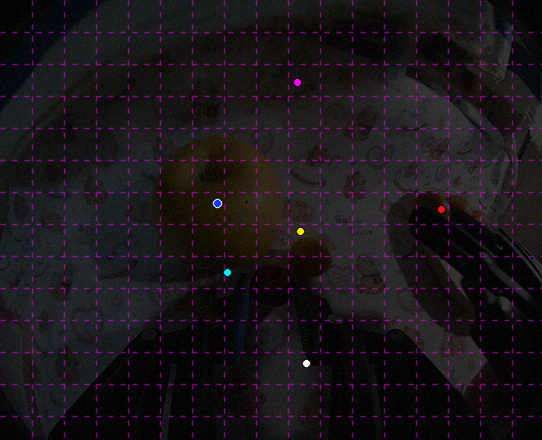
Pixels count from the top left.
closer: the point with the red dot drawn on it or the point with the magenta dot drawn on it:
The point with the red dot drawn on it.
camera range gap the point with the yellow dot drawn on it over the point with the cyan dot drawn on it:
3 cm.
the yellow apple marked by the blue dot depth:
9 cm.
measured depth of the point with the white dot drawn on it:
11 cm.
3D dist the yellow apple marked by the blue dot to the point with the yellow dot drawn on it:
10 cm.
